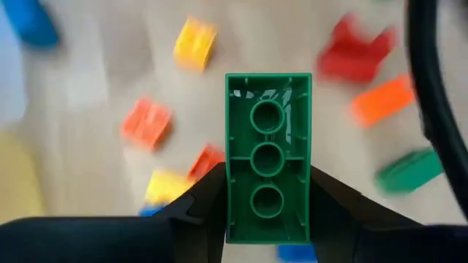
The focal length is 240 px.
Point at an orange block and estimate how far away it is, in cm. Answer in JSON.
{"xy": [379, 103], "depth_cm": 24.1}
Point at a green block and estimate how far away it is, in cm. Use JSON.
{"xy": [268, 98], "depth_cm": 9.4}
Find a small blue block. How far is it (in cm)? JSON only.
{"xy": [293, 252], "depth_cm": 18.9}
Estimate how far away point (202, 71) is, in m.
0.24
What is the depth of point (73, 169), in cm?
19.9
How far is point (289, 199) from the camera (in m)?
0.09
